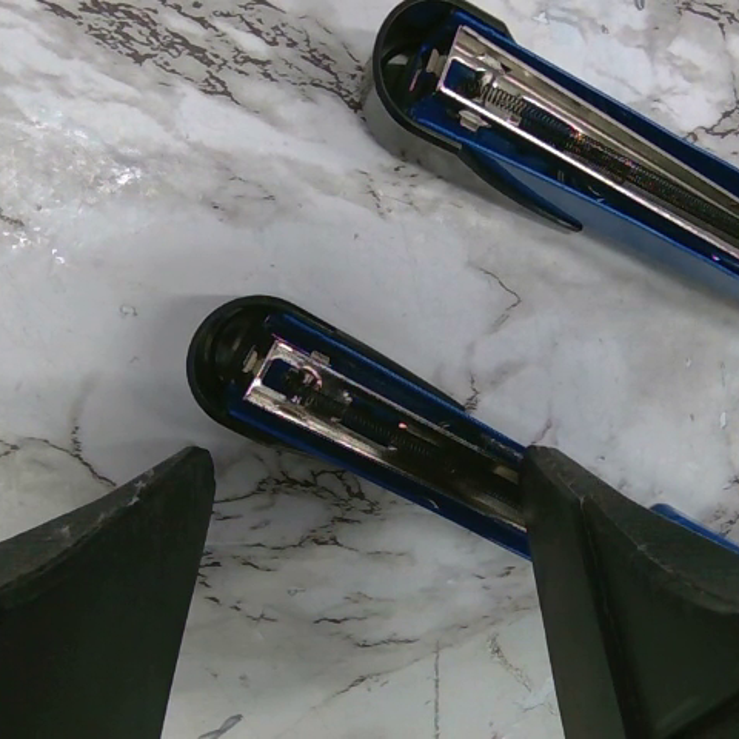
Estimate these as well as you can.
Right now, the blue stapler at (474, 108) is 0.077 meters from the gripper tips.
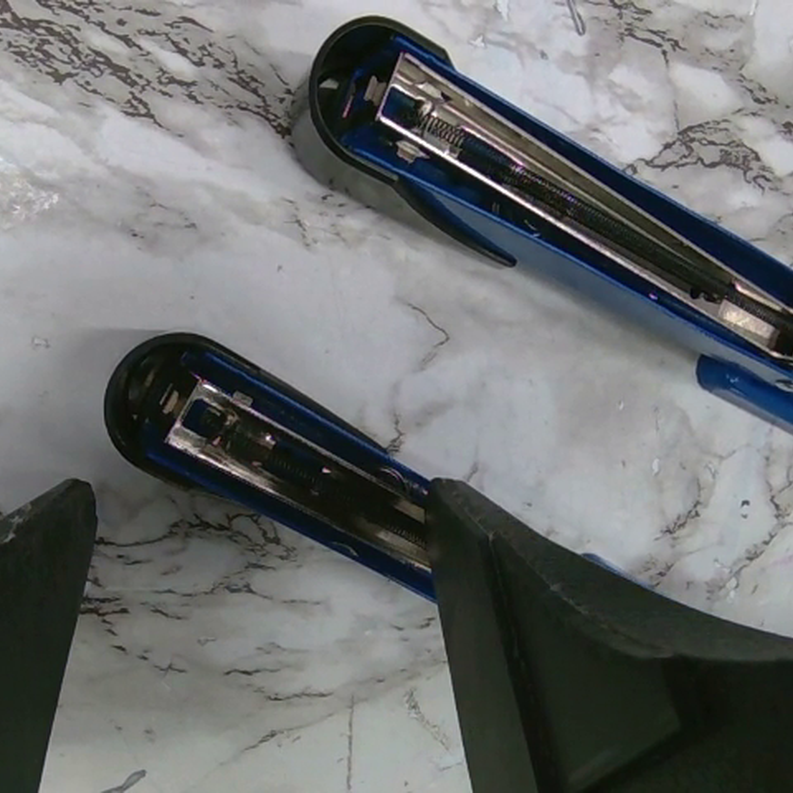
Right now, the blue stapler at (410, 139) is 0.075 meters from the gripper tips.
